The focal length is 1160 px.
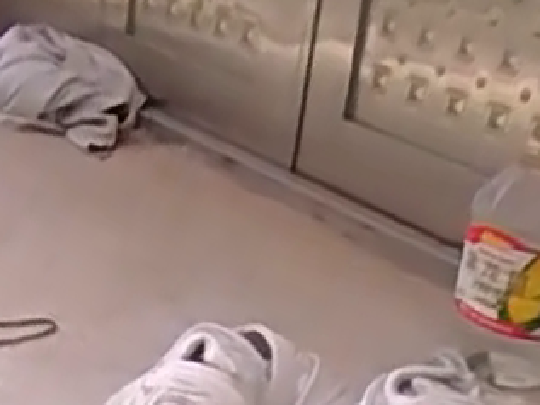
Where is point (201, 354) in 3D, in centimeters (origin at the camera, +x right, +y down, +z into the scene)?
(-7.0, 15.8, 119.9)

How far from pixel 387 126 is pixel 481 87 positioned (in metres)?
0.17

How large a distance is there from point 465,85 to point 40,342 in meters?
0.90

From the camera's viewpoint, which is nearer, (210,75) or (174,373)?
(174,373)

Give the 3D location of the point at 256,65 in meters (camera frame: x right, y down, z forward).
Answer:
(-0.030, -0.293, 2.497)

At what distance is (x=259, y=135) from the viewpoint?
2450 mm

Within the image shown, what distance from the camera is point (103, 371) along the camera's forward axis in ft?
4.95

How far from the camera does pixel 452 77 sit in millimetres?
2084

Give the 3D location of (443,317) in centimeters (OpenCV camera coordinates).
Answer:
(25.5, 17.0, 173.6)

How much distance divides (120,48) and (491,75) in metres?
1.10

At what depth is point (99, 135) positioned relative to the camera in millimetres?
2384

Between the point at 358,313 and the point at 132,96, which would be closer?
the point at 358,313

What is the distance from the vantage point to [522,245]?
1543 mm

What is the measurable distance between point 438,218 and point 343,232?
0.20 metres

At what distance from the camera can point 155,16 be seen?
289.3 cm

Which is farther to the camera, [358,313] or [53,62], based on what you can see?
[53,62]

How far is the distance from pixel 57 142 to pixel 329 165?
25.35 inches

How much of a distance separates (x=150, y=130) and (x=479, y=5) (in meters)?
0.71

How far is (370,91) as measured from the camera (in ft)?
6.95

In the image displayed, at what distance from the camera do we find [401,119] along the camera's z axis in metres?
2.05

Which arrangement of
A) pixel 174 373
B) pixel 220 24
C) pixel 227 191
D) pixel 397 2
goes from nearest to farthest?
pixel 174 373, pixel 227 191, pixel 397 2, pixel 220 24

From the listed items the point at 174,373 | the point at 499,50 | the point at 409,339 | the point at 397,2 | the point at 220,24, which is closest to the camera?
the point at 174,373

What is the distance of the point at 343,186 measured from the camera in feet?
6.95
